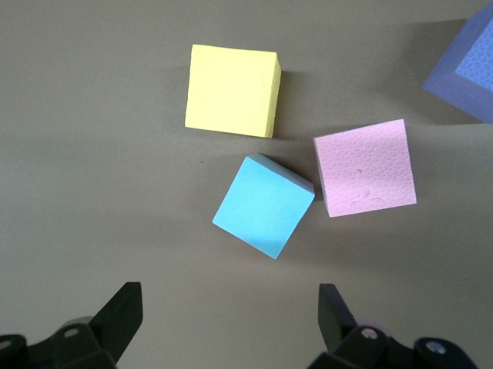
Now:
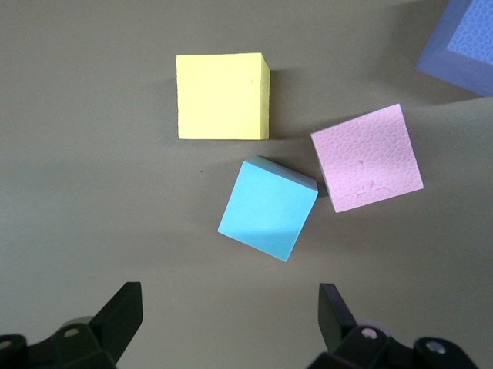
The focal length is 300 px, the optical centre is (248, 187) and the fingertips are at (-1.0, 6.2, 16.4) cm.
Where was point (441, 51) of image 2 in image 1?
[448, 74]
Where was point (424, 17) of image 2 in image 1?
[439, 39]
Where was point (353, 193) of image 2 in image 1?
[348, 200]
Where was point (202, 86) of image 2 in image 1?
[216, 78]
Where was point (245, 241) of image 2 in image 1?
[238, 235]
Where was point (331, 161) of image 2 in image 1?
[331, 166]
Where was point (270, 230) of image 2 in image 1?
[264, 227]
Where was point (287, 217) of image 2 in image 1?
[282, 216]
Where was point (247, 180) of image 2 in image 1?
[247, 175]
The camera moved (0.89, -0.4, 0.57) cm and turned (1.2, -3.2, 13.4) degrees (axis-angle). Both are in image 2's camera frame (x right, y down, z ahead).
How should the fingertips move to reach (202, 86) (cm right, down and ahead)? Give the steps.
In image 1: (216, 78)
Lens distortion: small
Without the rotation = (216, 78) rotated by (-1.2, 3.2, -13.4) degrees = (210, 94)
Parallax in x = 210 - 202 = 8 px, too small to triangulate
Depth: about 21.3 cm
Right of the camera = (x - centre x) * depth / focal length = (202 - 248) * 21.3 / 300 = -3.3 cm
Down from the camera = (y - centre y) * depth / focal length = (86 - 187) * 21.3 / 300 = -7.2 cm
From the fingertips = (right, down, depth) - fingertips = (-3.3, -7.2, 21.3) - (-1.0, 6.2, 16.4) = (-2.3, -13.4, 4.9) cm
Would the fingertips close on that exact spot? no
